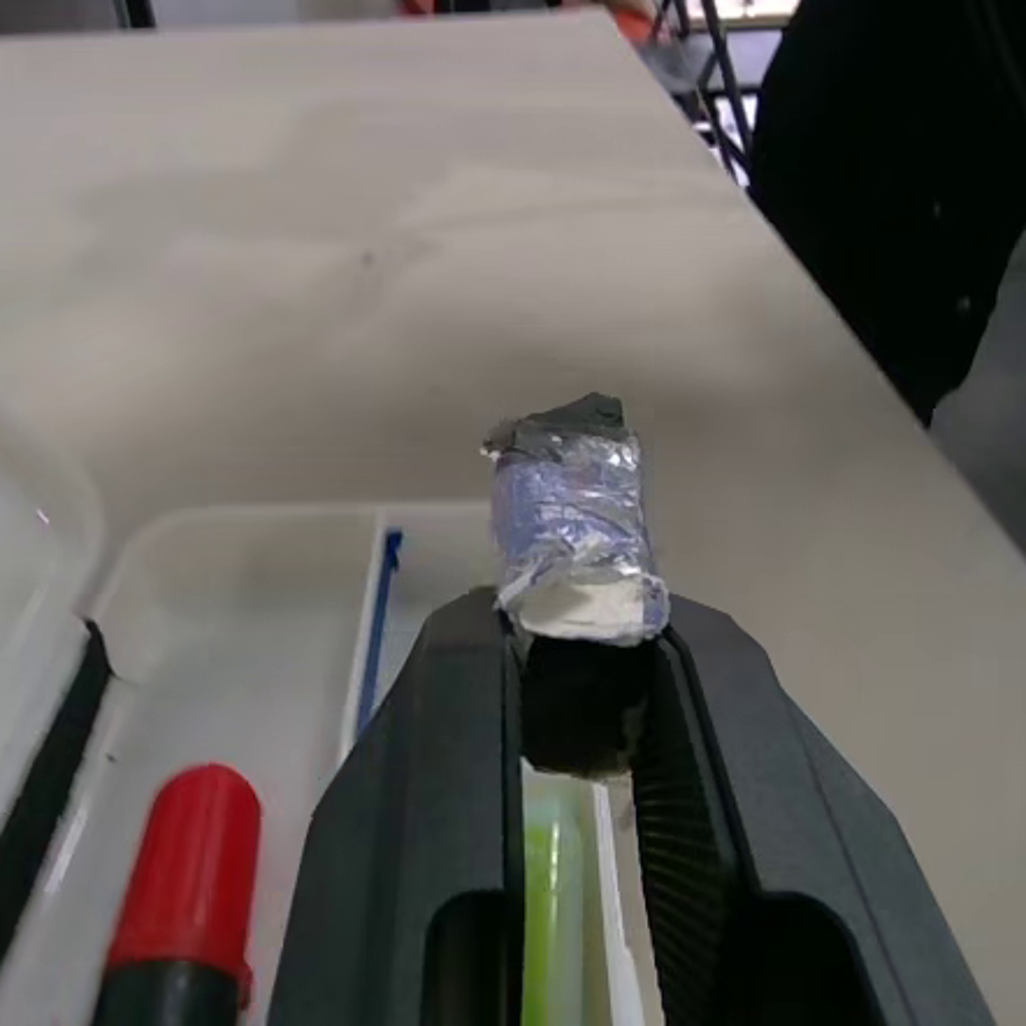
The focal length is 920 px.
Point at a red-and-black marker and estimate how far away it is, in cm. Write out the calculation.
Location: (172, 992)
Opposite edges: (116, 932), (244, 964)
Span in pixels = sqrt((244 - 116)^2 + (964 - 932)^2) = 132 px
Physical span ≈ 1.9 cm
Distance = focal length * physical span / span in pixels = 920 * 1.9 / 132 = 13.2 cm
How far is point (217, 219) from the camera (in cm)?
35.6
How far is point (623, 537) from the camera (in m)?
0.091
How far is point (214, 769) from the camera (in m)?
0.146
